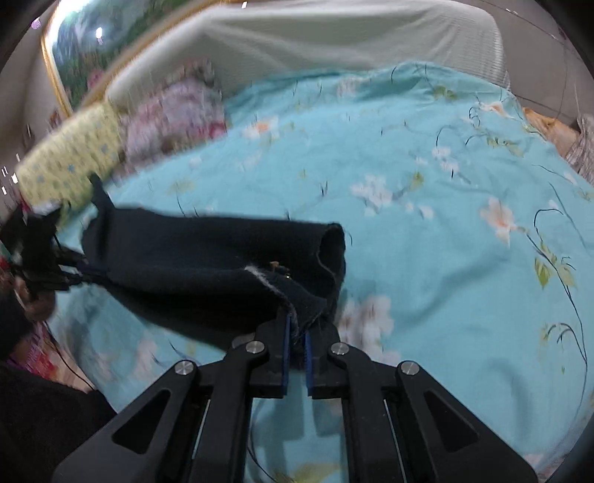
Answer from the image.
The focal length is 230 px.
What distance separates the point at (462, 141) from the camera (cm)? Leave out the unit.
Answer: 24.8
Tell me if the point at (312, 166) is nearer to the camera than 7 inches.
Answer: No.
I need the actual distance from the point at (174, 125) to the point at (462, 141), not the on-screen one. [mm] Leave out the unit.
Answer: 678
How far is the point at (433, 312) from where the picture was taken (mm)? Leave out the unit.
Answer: 129
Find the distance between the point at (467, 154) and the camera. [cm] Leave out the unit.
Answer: 22.8
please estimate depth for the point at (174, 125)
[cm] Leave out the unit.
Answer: 52.1
